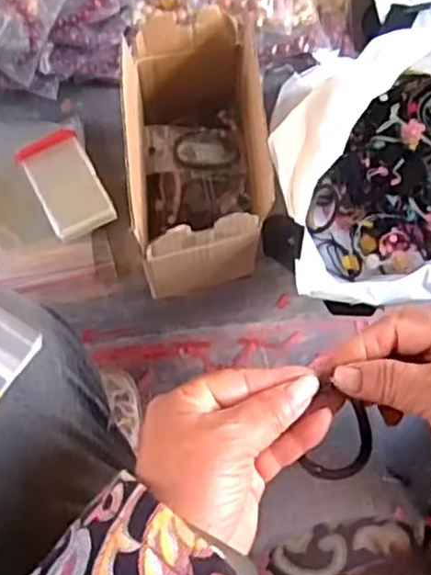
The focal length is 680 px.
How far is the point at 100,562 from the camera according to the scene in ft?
0.94

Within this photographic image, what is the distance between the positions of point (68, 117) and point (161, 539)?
583 mm

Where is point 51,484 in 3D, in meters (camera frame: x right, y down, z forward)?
(-0.094, 0.113, 0.405)

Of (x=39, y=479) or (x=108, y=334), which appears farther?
(x=108, y=334)

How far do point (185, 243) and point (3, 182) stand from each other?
277 millimetres

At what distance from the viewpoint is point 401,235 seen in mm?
701

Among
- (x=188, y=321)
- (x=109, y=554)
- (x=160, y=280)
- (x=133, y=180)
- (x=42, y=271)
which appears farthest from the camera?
(x=188, y=321)

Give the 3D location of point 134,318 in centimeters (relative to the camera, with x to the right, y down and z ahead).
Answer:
(-9.1, 3.4, 78.4)

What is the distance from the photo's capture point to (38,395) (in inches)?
16.43

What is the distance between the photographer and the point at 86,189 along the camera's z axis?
0.73 meters

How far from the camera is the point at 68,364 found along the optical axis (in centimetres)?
45.5

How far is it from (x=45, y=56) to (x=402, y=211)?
0.41 meters

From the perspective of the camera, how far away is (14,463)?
1.306 feet

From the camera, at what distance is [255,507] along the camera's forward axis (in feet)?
1.12

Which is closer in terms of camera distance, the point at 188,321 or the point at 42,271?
the point at 42,271

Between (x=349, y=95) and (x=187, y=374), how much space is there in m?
0.44

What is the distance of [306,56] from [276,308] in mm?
305

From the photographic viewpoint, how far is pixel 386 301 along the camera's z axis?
1.931ft

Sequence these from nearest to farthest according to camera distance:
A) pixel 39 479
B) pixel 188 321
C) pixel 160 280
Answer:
pixel 39 479 < pixel 160 280 < pixel 188 321

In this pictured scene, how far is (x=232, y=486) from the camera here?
310 millimetres

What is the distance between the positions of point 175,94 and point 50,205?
0.585 feet

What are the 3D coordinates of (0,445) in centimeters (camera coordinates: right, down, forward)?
(-12.1, 8.8, 39.6)

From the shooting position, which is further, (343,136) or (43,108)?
(43,108)
